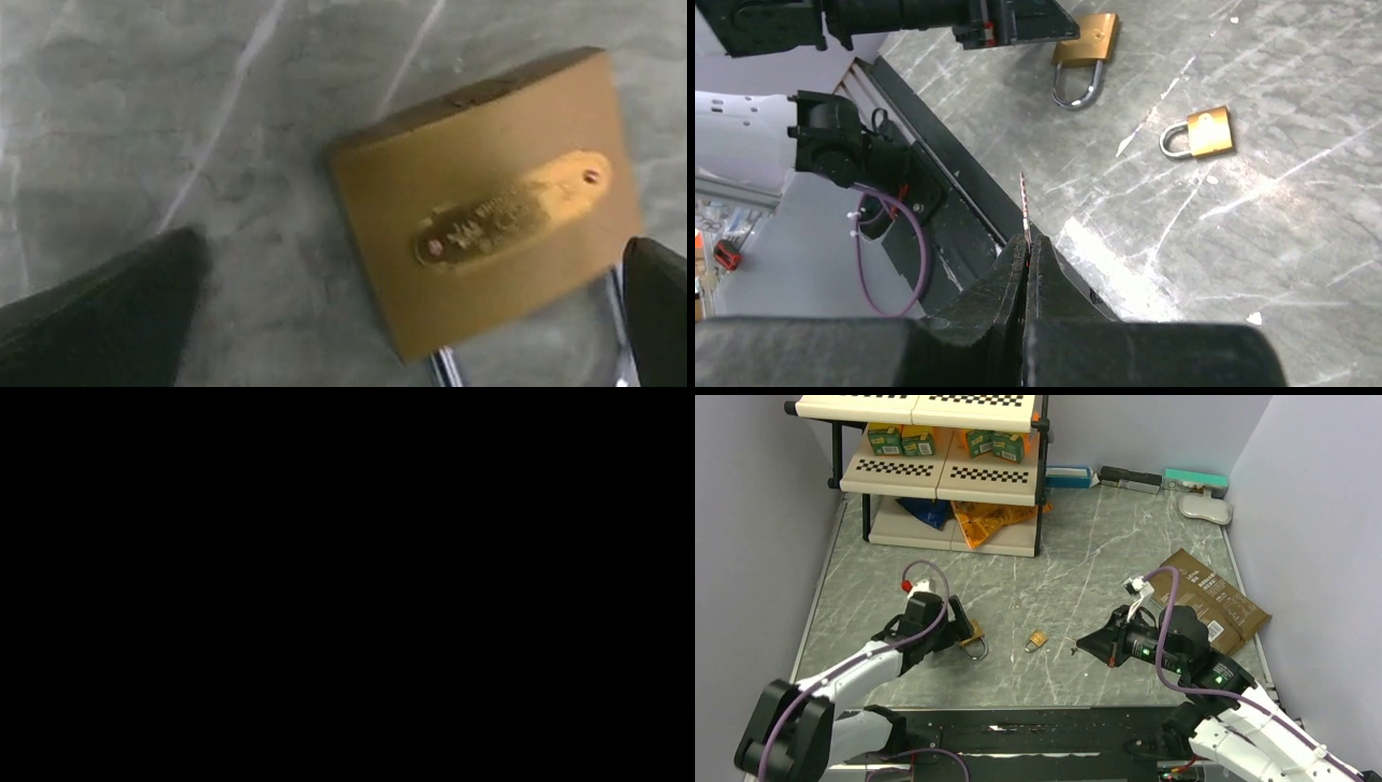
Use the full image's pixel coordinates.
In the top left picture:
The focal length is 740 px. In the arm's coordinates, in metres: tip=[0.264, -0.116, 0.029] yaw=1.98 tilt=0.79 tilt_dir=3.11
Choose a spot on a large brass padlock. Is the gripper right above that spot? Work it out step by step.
Large brass padlock: pixel (487, 202)
Spot straight below the gripper: (400, 244)
Offset right in the picture ≈ 0.019 m
Offset up in the picture ≈ 0.007 m
Picture right, in the arm's axes = (cos(yaw), sin(yaw)) = (cos(1.98), sin(1.98)) = (-0.398, 0.917)
Picture up, in the arm's axes = (-sin(yaw), cos(yaw)) = (-0.917, -0.398)
Move = offset right × picture right + offset up × picture up = 0.019 × (-0.398, 0.917) + 0.007 × (-0.917, -0.398) = (-0.014, 0.015) m
Goal = tip + move = (0.264, -0.116) + (-0.014, 0.015) = (0.250, -0.101) m
Length of the move = √((-0.014)² + 0.015²) = 0.021 m
Lined up (within 0.02 m)? 0.021 ≥ 0.02, so no
